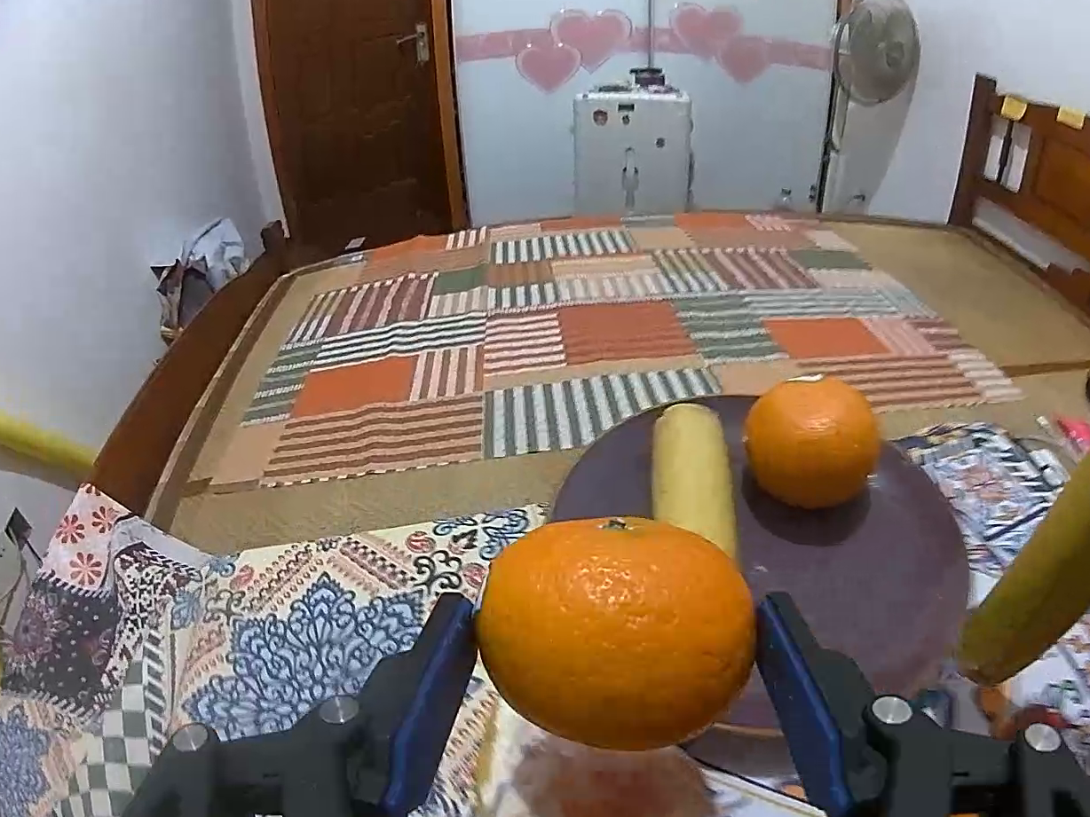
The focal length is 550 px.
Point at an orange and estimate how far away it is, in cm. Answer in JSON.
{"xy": [614, 629], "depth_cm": 9.7}
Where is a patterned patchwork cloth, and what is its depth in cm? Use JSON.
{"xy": [485, 341], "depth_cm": 76.9}
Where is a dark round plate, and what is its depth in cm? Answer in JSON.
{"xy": [875, 569], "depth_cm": 23.2}
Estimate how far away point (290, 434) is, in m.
0.619
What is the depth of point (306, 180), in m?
2.035
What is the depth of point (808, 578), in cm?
23.2
